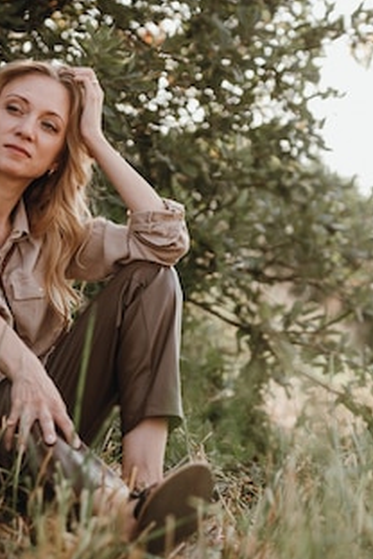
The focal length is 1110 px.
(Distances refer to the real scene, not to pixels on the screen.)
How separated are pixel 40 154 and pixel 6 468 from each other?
1068mm

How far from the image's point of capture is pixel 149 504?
90.9 inches

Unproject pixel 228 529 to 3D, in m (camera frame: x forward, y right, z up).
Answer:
(2.43, 0.09, -0.54)

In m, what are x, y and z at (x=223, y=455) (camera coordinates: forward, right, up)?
(4.10, 0.13, -0.64)

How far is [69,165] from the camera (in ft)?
11.3

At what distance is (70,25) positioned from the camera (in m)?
4.41

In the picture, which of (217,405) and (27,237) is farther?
(217,405)

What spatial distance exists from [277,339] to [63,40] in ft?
5.22

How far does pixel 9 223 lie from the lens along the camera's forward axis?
3.34 m

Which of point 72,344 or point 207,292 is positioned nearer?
point 72,344

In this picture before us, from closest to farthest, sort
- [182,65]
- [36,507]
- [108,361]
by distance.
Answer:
1. [36,507]
2. [108,361]
3. [182,65]

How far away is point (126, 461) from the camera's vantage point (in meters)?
3.05

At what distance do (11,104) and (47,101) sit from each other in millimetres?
109

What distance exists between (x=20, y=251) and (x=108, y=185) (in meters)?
1.10

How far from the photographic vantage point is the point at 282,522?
7.33 ft

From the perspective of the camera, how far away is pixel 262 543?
2177mm

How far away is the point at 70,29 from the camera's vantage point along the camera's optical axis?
4371mm

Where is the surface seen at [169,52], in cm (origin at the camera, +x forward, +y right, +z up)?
(419, -6, 86)

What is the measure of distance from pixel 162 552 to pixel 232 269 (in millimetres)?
2321

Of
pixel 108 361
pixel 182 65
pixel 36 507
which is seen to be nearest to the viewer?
pixel 36 507

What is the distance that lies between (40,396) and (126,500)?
365mm

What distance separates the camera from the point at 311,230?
192 inches
